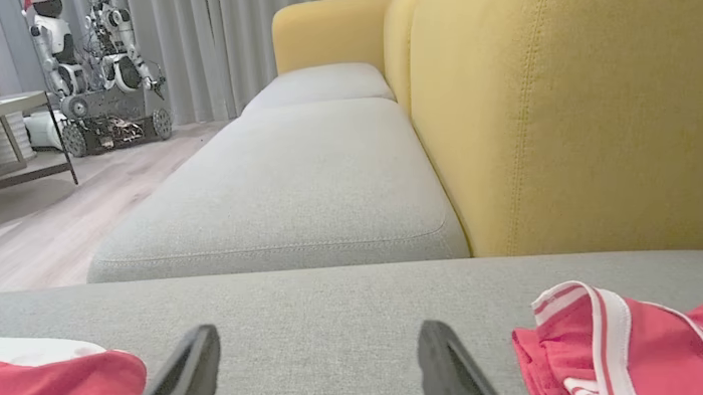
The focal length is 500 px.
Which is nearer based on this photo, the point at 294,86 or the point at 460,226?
the point at 460,226

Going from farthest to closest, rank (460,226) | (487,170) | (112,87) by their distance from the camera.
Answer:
1. (112,87)
2. (460,226)
3. (487,170)

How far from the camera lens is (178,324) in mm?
404

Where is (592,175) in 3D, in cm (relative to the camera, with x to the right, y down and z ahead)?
(26.0, -2.1, 57.1)

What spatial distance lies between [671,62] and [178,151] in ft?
9.236

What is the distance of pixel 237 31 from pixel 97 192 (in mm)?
1853

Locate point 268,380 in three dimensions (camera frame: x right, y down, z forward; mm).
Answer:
(-56, 123, 319)

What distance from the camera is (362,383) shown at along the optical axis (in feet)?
1.019

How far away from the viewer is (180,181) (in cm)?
93.7

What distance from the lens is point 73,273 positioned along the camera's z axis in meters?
1.460

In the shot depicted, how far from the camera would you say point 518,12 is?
22.76 inches

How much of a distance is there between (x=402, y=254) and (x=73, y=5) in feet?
12.832

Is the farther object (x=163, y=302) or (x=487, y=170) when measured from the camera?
(x=487, y=170)

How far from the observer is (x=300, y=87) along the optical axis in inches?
82.88

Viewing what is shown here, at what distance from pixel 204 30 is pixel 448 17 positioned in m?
3.187

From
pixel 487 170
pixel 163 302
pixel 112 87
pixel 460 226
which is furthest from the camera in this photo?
pixel 112 87

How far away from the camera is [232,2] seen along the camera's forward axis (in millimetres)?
3701

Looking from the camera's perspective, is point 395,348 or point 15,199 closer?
point 395,348

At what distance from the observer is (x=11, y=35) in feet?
12.090

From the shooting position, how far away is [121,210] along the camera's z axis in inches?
79.85

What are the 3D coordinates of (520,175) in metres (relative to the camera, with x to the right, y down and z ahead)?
(0.192, -0.022, 0.597)

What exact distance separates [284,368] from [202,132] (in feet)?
11.042

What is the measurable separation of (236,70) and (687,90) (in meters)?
3.587
